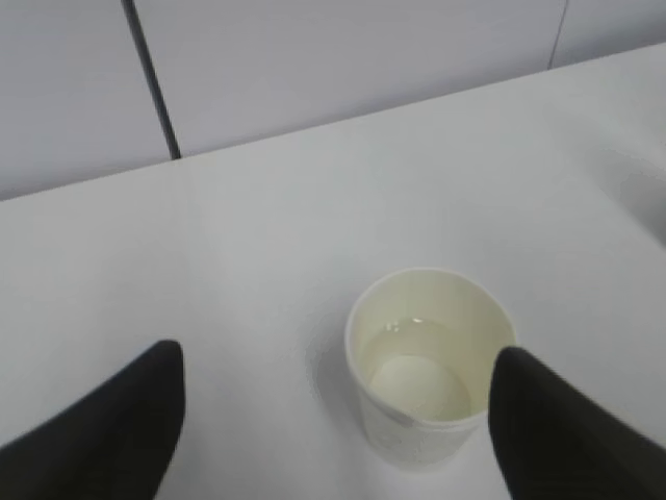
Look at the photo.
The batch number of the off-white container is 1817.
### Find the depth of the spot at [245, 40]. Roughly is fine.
40 centimetres

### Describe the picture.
A pale, open-topped container with some liquid in it stands on a white surface, with dark gripper fingers at the lower edges and a light panelled backdrop behind.

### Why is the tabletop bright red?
It isn't red; it's white.

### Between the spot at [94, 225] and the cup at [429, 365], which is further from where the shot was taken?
The spot at [94, 225]

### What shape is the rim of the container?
The rim of the container is round.

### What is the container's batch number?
The container's batch number is 1817.

